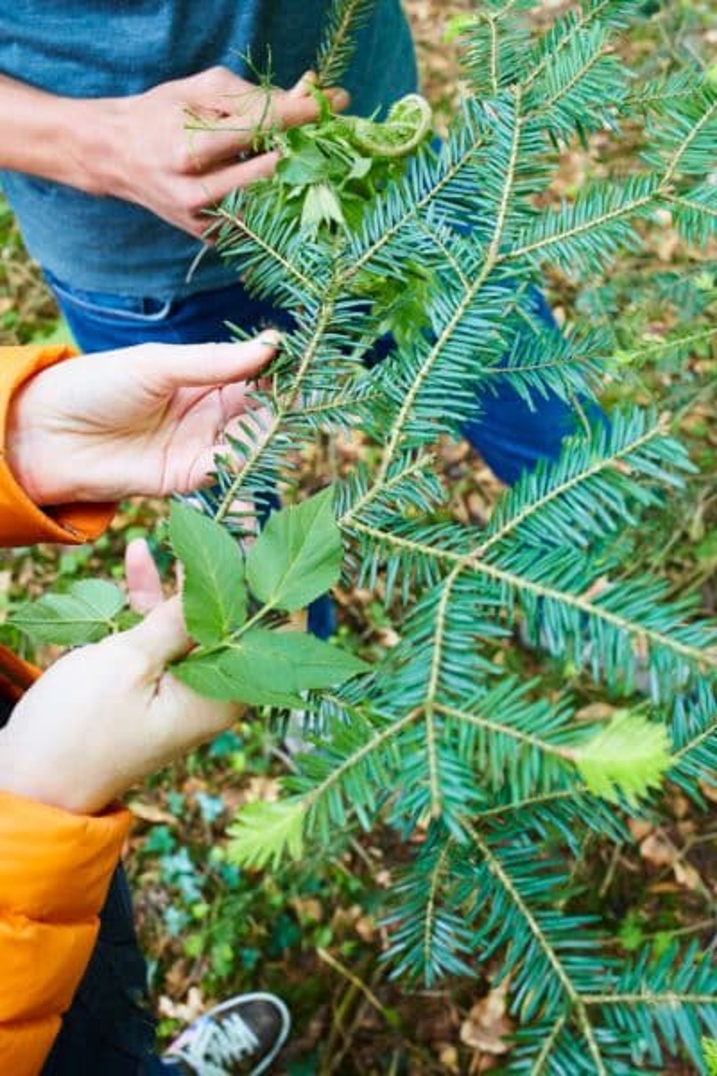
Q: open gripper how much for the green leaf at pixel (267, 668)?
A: 4.7 centimeters
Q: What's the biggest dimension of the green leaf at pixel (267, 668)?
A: 11.3 centimeters
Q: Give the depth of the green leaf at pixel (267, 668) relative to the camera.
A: 81.9 centimeters
